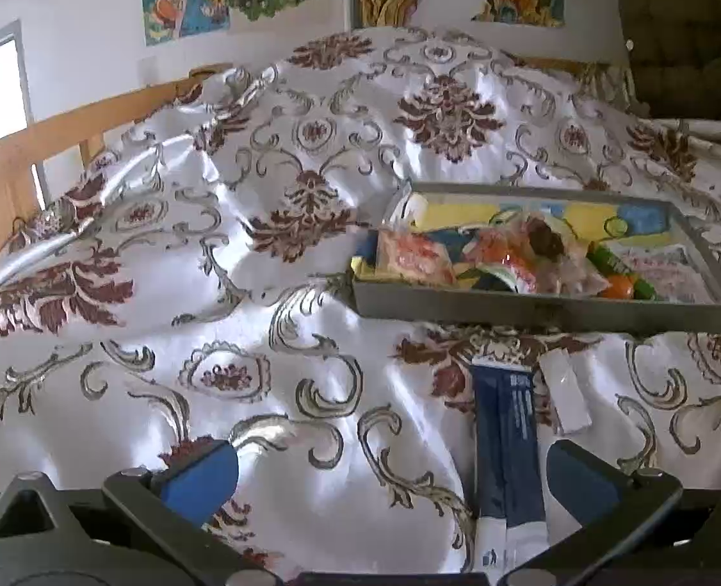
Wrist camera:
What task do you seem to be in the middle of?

I seem to be sorting packets and other small items into a tray on a bed.

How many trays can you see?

Just one tray

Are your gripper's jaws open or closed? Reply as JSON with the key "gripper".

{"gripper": "open"}

closer to camera: the small white packet at (565, 394) or the shallow grey tray at (540, 313)?

the small white packet

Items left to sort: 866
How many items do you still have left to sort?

I have 866 items left to sort.

